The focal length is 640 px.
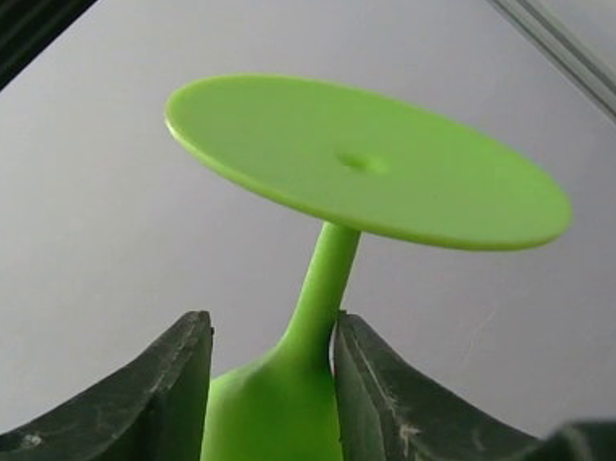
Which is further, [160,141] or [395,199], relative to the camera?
[160,141]

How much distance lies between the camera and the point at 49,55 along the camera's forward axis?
78.4 cm

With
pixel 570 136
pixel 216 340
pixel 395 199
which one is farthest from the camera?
pixel 570 136

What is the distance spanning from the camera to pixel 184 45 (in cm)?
79.4

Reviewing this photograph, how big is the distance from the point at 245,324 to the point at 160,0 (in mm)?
421

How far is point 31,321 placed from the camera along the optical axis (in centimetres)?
74.7

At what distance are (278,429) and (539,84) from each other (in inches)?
30.22

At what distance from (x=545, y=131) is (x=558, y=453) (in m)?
0.828

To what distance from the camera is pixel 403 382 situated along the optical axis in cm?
9.9

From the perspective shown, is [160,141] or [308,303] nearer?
[308,303]

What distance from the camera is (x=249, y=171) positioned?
0.124 metres

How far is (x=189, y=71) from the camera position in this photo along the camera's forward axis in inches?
31.14

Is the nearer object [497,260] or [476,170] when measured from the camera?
[476,170]

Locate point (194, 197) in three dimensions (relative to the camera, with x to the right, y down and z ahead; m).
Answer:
(-0.139, -0.040, 0.771)

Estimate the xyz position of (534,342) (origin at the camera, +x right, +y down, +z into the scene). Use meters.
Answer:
(0.275, 0.137, 0.778)

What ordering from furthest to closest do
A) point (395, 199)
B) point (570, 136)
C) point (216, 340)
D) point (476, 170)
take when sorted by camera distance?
1. point (570, 136)
2. point (216, 340)
3. point (476, 170)
4. point (395, 199)

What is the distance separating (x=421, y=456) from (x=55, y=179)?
77.6 cm

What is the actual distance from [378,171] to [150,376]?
6.8cm

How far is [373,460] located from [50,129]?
0.773 meters

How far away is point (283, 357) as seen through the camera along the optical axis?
148 mm

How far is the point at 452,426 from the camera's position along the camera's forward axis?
8.0 centimetres

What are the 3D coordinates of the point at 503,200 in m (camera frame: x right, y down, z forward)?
(0.043, -0.006, 0.142)

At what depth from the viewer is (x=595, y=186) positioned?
0.801 m
